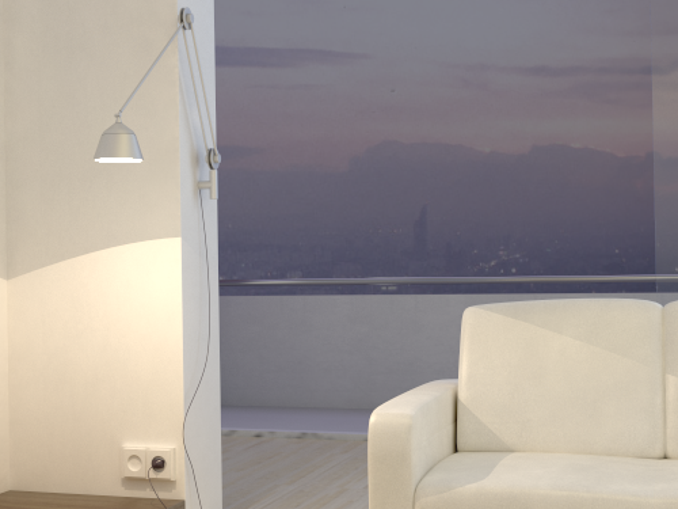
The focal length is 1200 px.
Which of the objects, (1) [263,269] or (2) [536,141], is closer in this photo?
(1) [263,269]

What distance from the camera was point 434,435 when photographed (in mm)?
3700

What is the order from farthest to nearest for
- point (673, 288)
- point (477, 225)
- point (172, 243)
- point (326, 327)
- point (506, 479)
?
point (477, 225)
point (326, 327)
point (673, 288)
point (172, 243)
point (506, 479)

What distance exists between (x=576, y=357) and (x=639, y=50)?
962 centimetres

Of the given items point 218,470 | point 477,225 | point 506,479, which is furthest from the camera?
point 477,225

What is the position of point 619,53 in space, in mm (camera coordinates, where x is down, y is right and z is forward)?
(-2092, 2908, 12756)

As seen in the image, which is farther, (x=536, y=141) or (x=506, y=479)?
(x=536, y=141)

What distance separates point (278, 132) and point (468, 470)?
26.0 feet

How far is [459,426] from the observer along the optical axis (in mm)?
3938

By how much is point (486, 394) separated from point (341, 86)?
7.83 meters

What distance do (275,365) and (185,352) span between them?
3815 millimetres

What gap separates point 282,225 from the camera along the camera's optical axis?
11203 millimetres

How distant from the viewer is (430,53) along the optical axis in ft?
38.9

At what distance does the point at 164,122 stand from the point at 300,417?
356cm

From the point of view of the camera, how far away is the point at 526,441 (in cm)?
385

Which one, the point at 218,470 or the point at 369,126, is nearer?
the point at 218,470

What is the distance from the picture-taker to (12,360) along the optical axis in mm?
4401

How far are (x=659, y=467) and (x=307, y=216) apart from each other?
7.89 meters

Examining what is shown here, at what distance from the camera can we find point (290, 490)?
524 cm

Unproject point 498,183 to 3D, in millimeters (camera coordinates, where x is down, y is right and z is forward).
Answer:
(-705, 1584, 12150)

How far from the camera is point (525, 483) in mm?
3348

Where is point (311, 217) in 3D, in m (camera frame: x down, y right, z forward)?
(-0.34, -0.26, 11.32)

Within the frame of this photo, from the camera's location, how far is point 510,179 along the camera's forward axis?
1221cm
